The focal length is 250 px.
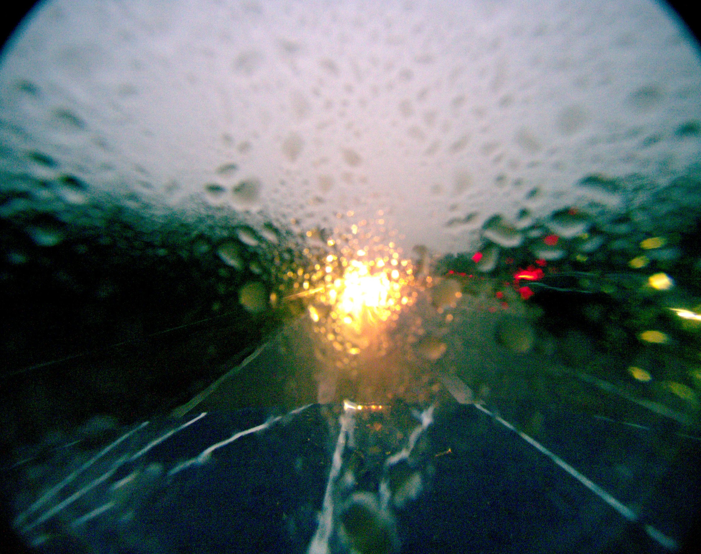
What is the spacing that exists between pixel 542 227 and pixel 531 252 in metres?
10.7

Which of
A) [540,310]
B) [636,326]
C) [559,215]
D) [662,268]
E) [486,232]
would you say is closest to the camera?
[636,326]

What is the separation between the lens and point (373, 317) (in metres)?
10.0

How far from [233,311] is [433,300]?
46.9 ft

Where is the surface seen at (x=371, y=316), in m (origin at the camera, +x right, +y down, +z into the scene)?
(0.83, 1.56, 10.49)

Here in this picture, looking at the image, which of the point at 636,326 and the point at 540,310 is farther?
the point at 540,310

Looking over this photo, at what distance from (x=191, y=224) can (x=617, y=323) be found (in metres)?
23.4

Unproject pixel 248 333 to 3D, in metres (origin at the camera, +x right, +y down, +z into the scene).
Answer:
(-3.12, 1.62, 7.42)

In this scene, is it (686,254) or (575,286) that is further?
(686,254)

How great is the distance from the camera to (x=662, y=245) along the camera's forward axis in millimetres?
30612

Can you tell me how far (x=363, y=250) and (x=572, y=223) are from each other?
2000 inches

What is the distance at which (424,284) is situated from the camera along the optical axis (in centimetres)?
3362

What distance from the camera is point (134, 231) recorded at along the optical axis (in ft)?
50.3

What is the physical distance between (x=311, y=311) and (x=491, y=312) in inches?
325

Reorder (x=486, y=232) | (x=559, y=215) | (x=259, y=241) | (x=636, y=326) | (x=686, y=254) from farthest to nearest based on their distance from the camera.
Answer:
1. (x=486, y=232)
2. (x=559, y=215)
3. (x=686, y=254)
4. (x=259, y=241)
5. (x=636, y=326)

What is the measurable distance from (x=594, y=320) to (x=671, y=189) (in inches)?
1889

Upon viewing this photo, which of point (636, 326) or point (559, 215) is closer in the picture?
point (636, 326)

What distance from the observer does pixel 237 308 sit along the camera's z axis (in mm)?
19126

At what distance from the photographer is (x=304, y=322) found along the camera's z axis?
9424 mm

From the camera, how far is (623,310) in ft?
20.9

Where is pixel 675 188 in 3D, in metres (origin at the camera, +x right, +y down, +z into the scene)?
(44.68, -12.50, 33.97)

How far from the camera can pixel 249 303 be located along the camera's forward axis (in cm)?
2088

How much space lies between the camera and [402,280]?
5491 centimetres
